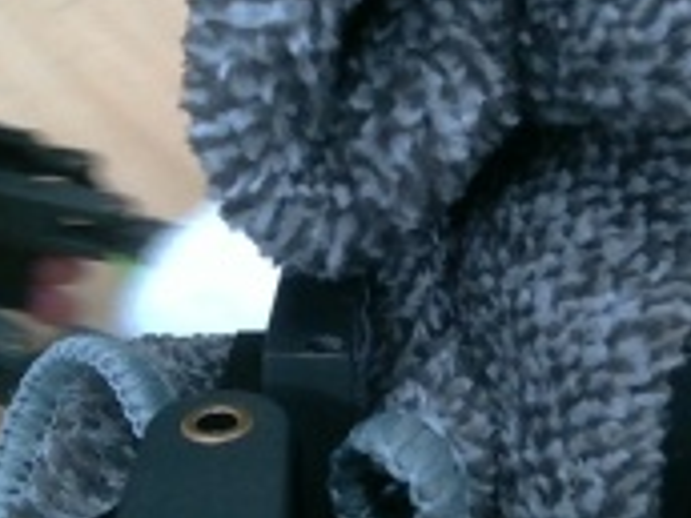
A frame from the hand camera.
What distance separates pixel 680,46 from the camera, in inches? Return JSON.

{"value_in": 2.5}

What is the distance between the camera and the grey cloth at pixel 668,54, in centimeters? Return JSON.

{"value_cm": 6.3}

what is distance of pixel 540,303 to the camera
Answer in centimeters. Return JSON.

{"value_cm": 7.5}

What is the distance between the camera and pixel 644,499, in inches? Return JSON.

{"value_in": 2.9}

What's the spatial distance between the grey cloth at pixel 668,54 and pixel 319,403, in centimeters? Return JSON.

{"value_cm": 4.2}

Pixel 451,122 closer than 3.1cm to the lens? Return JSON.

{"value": false}

